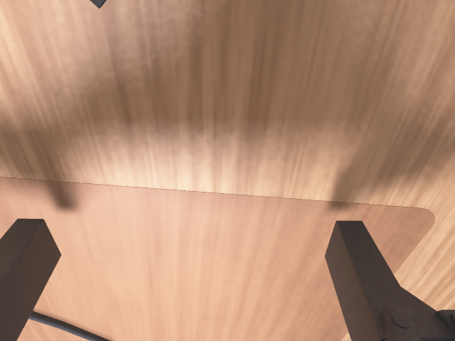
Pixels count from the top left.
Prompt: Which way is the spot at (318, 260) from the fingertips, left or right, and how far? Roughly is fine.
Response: It comes to 57 millimeters to the right.

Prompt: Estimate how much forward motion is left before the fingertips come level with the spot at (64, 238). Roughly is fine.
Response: Estimated 17 millimeters.

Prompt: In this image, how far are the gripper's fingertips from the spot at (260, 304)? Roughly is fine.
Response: Around 88 millimeters, I'd say.

